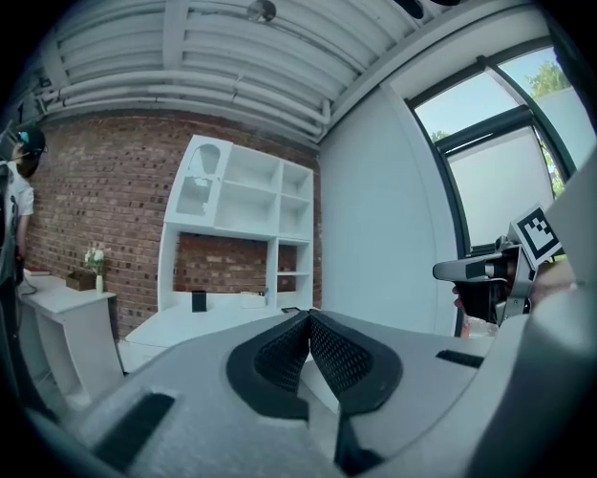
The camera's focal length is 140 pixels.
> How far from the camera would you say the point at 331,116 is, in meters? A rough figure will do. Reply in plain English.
The point at 331,116 sits 1.33 m from the camera.
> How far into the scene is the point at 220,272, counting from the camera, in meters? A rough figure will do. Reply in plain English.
From where the picture was taken, the point at 220,272 is about 1.02 m away.
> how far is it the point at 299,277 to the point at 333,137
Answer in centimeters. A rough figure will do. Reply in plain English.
The point at 299,277 and the point at 333,137 sit about 162 cm from each other.
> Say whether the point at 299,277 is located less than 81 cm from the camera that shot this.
no
